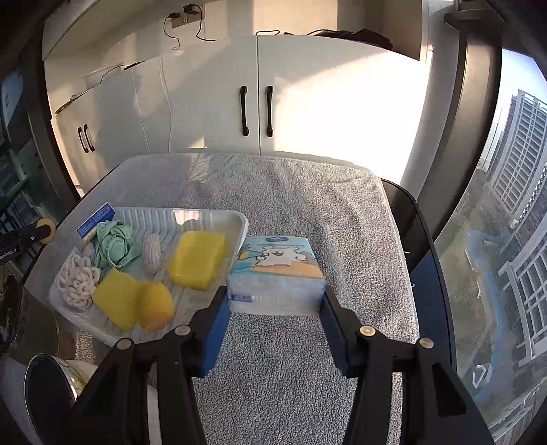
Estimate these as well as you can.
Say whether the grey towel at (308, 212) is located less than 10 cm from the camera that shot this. no
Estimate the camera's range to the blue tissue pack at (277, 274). 10.4 cm
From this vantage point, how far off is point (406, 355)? 6.1 cm
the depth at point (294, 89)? 38.2 cm
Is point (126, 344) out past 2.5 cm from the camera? yes
